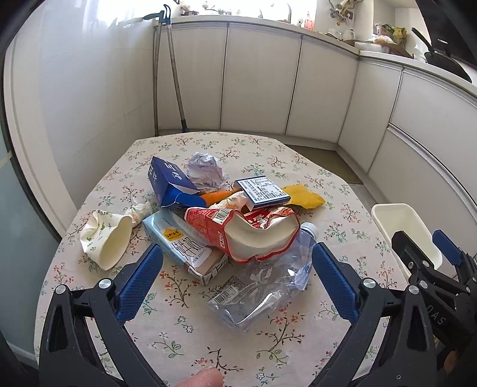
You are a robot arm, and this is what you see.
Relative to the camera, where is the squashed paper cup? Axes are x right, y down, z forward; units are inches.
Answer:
(-6.8, 2.1, 7.4)
